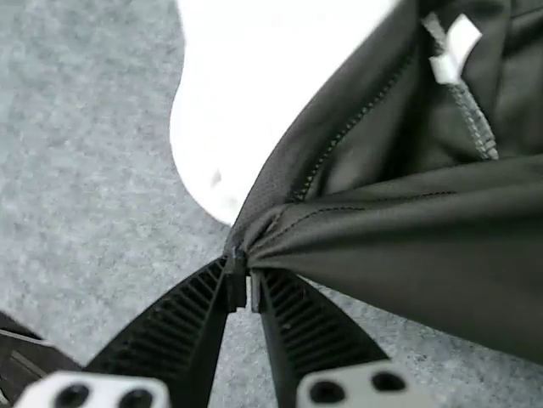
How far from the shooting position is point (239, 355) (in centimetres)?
21.4

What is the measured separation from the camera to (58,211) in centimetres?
22.5

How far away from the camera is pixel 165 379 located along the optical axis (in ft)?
0.26

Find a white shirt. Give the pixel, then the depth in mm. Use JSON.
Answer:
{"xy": [255, 85], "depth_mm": 179}

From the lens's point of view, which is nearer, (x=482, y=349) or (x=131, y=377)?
(x=131, y=377)

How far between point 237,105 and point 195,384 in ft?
0.42

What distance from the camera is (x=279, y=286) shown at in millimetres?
111

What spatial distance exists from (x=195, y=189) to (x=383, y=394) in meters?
0.14

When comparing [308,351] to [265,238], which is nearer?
[308,351]

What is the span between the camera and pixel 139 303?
8.78 inches

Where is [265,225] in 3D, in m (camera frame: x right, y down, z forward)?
(0.001, 0.009, 0.133)

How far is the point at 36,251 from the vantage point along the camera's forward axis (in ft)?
0.77

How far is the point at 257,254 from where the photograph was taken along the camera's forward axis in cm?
12.8

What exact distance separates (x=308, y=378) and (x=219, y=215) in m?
0.13

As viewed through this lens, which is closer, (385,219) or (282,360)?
(282,360)

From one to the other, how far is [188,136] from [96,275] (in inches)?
4.00

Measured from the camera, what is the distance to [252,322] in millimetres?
209

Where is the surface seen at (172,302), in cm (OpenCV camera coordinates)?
(-2.4, 2.7, 10.2)
